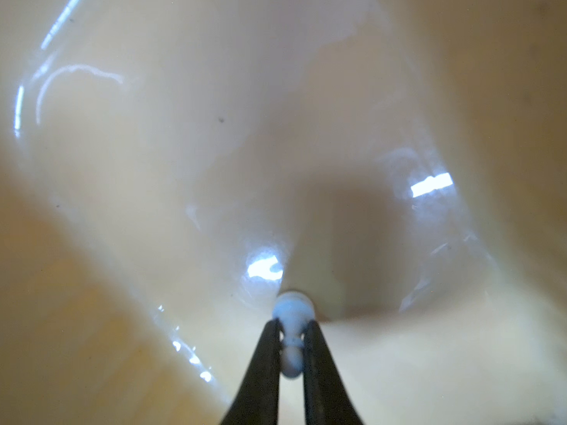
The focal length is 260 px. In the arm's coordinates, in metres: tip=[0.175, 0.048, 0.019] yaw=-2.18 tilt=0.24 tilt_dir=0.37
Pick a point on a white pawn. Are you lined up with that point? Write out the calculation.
White pawn: at (293, 307)
Going straight down, the gripper lands at: (291, 335)
Offset right in the image ~ 0.000 m
Offset up in the image ~ 0.010 m
Image right, in the arm's axes = (cos(yaw), sin(yaw)) = (cos(-2.18), sin(-2.18)) = (-0.572, -0.820)
Image up, in the arm's axes = (-sin(yaw), cos(yaw)) = (0.820, -0.572)
Move = offset right * image right + offset up * image up = 0.000 * (-0.572, -0.820) + 0.010 * (0.820, -0.572) = (0.008, -0.006) m
Target = tip + move = (0.175, 0.048) + (0.008, -0.006) = (0.183, 0.042) m
Distance to move = sqrt(0.008**2 + (-0.006)**2) = 0.010 m
Lined up (within 0.02 m)? 0.010 < 0.02, so yes
